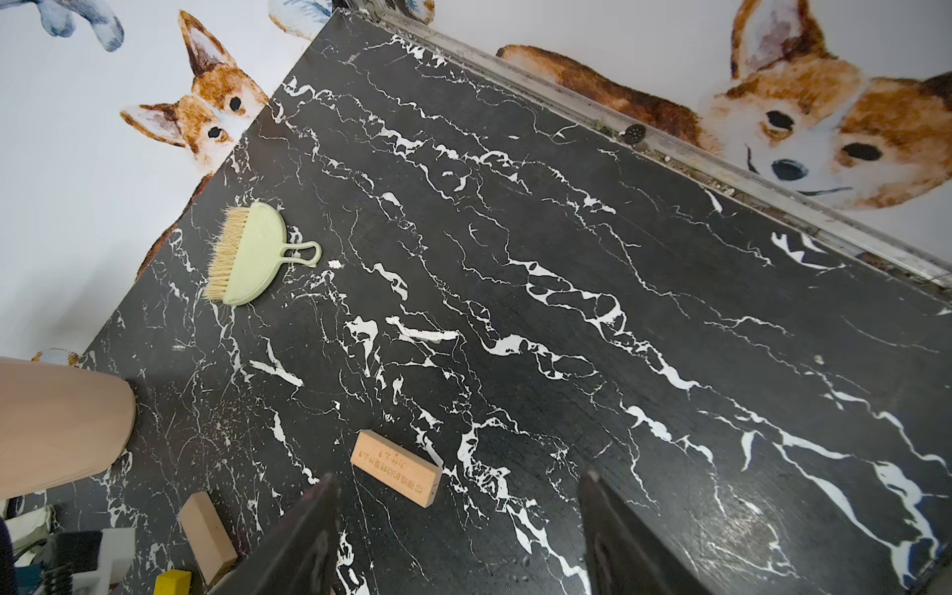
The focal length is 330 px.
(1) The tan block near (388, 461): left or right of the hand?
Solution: left
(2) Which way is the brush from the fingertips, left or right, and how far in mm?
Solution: 248 to the left
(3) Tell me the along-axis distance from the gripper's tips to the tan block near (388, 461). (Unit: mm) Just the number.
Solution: 121
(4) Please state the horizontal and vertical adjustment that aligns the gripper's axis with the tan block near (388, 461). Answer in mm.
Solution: 60 to the left / 137 down
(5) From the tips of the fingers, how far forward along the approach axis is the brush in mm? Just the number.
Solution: 312
